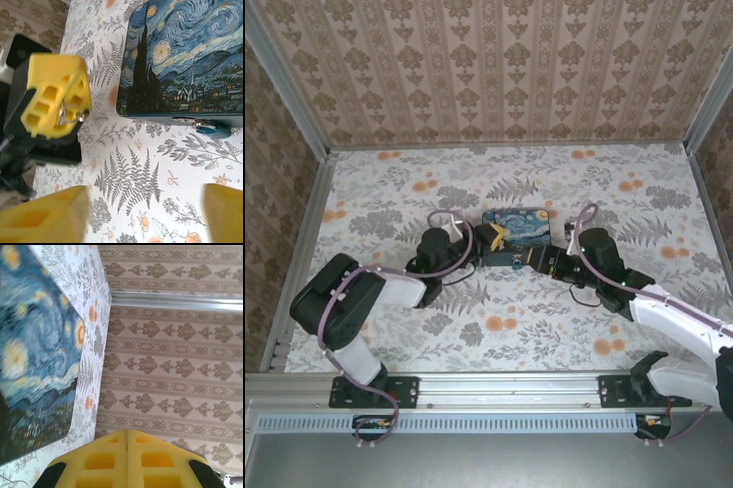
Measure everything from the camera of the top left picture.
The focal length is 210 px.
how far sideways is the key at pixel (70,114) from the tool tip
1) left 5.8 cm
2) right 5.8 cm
1
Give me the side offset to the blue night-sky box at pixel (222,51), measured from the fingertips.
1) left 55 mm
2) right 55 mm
2
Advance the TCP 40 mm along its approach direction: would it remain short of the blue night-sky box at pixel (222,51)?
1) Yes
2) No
1
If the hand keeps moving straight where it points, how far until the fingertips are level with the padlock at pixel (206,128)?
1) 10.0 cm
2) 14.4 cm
1
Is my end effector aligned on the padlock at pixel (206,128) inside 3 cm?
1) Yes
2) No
2
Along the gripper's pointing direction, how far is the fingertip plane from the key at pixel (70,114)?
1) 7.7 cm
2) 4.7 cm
1
